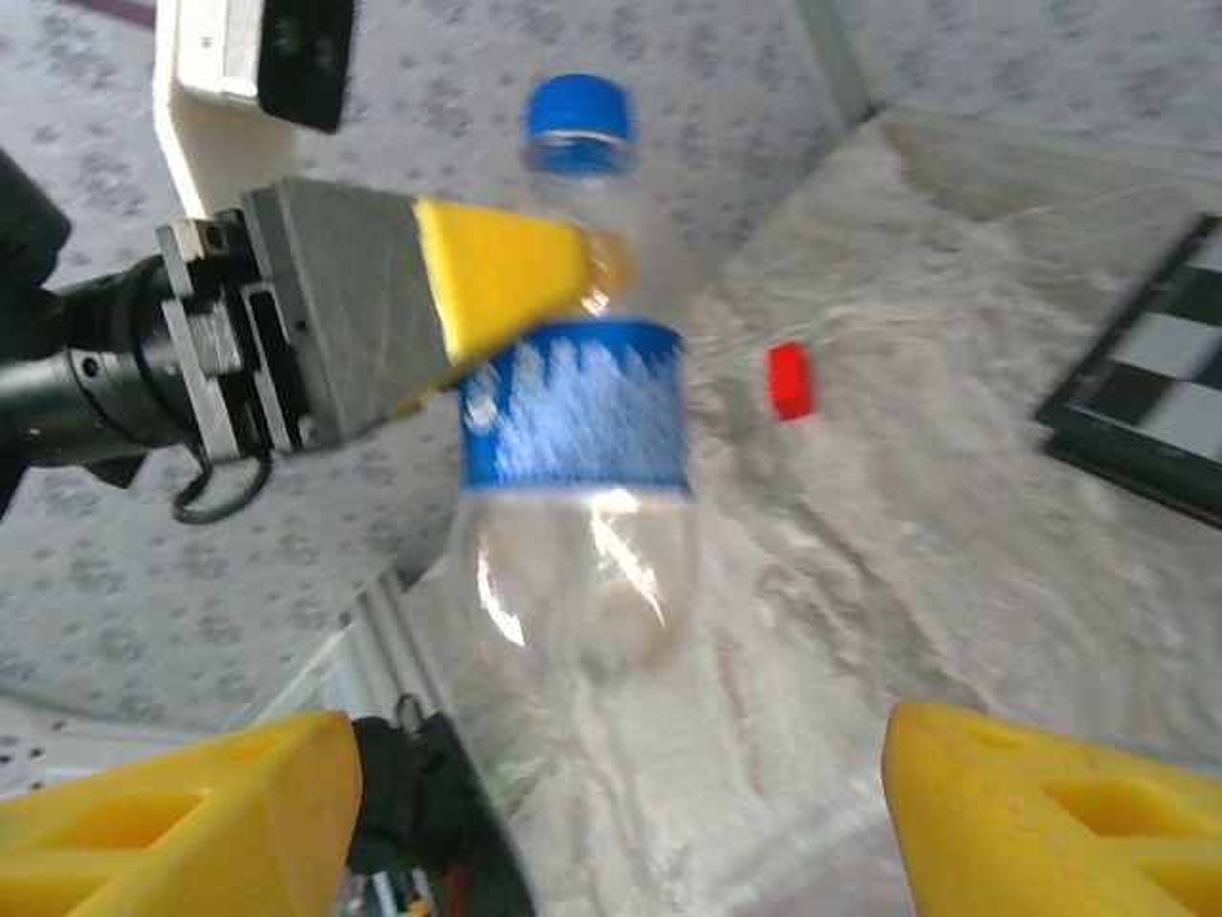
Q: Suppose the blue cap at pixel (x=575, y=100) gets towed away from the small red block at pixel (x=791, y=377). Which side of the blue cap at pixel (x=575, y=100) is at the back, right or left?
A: right
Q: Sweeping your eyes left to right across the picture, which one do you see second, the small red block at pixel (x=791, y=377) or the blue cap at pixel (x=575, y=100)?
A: the small red block
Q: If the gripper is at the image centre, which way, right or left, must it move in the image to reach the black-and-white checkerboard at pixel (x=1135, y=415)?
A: right
